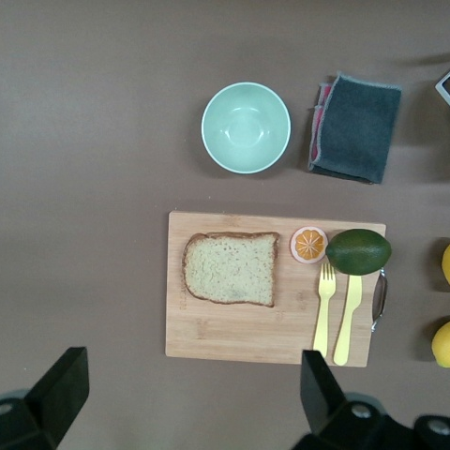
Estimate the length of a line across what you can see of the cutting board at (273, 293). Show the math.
Physical size: about 23.8 cm
Edges: (270, 361), (277, 217)
Size in pixels = sqrt((277 - 270)^2 + (361 - 217)^2) = 144 px
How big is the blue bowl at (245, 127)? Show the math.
Physical size: about 12.0 cm
Edges: (246, 82), (246, 172)
Size in pixels = 172 - 82 = 90 px
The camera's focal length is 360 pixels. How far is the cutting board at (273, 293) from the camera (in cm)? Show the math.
Distance = focal length * physical size / size in pixels = 360 * 23.8 / 144 = 59.5 cm
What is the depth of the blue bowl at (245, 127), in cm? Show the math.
Distance = focal length * physical size / size in pixels = 360 * 12.0 / 90 = 48.0 cm
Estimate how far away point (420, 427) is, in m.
0.10
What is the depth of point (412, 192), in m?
0.55
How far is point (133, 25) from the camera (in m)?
0.52
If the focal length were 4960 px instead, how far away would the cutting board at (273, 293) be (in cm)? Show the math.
Distance = focal length * physical size / size in pixels = 4960 * 23.8 / 144 = 819.8 cm
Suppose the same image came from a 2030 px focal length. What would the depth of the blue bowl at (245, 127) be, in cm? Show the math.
Distance = focal length * physical size / size in pixels = 2030 * 12.0 / 90 = 270.7 cm
